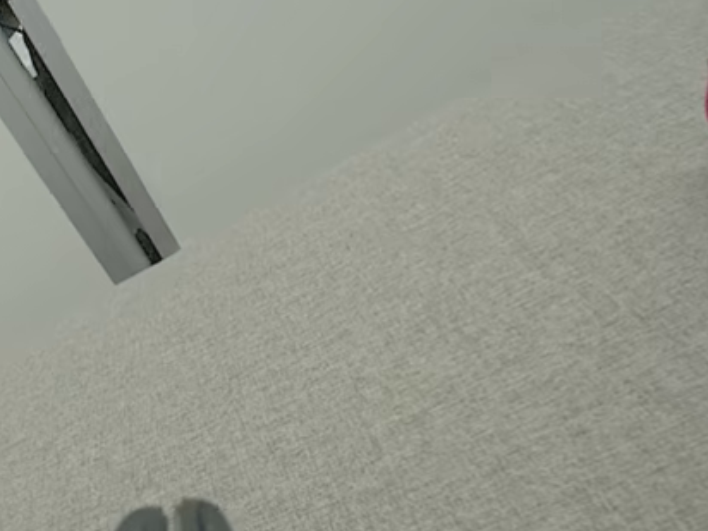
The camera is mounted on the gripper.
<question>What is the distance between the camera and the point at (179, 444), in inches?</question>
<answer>approx. 10.5 inches</answer>
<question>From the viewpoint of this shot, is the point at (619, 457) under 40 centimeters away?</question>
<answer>yes</answer>
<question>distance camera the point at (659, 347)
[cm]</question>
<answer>approx. 23.3 centimeters</answer>
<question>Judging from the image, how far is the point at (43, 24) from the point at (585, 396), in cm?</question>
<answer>approx. 53.5 centimeters</answer>
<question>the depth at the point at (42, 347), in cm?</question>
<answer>approx. 39.2 centimeters</answer>
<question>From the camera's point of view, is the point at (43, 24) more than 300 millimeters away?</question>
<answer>yes</answer>
